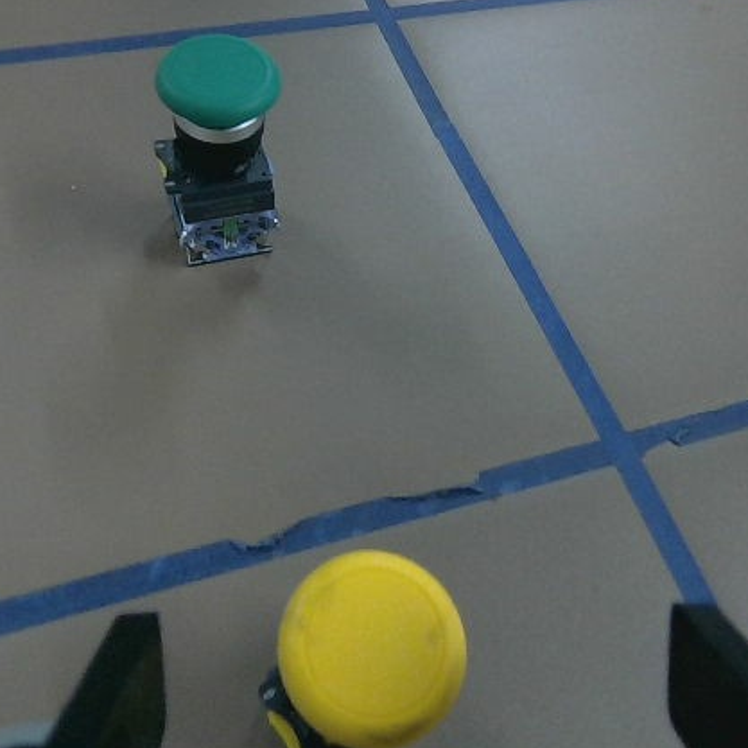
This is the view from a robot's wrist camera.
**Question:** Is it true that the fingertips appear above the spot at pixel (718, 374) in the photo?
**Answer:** no

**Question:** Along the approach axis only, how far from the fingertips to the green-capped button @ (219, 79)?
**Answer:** approximately 10.8 cm

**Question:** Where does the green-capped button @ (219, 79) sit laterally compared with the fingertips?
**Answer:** left by 5.2 cm

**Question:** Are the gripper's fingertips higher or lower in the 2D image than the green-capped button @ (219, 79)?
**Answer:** lower

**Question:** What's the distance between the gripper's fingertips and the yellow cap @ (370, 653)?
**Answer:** approximately 1.3 cm

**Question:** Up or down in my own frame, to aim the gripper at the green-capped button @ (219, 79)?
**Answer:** up

